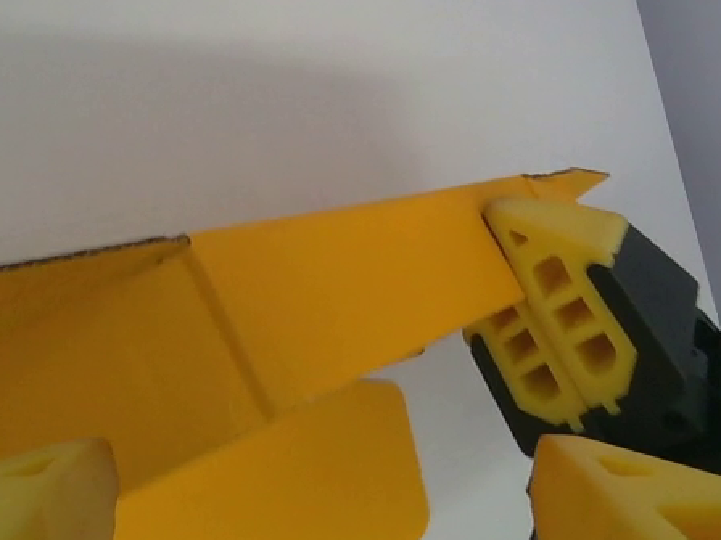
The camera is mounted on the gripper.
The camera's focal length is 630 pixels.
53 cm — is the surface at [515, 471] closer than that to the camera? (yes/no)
Yes

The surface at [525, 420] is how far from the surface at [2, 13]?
21.9 cm

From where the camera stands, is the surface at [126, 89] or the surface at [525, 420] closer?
The surface at [525, 420]

